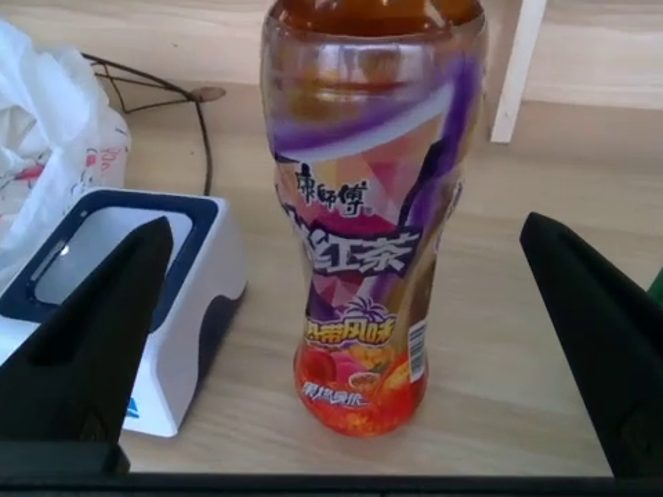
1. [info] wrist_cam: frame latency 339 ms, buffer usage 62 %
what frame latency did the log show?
339 ms
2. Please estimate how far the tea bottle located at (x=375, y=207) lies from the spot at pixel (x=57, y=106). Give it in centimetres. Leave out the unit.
36.0
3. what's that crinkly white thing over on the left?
it looks like a thin white plastic bag with some red printing on it.
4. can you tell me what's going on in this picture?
a bottle of tea with a purple and red label stands on a light wood surface, between the dark fingers of a gripper. to its left there's a white boxy device with a dark-framed window, plus a crinkled plastic bag and a thin dark cable or wire. a bit of something green shows at the right edge.
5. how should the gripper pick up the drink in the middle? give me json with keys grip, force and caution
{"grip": "close the fingers evenly on both sides of the bottle's body", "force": "gentle but firm", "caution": "keep it upright and don't squeeze hard, the plastic may flex"}
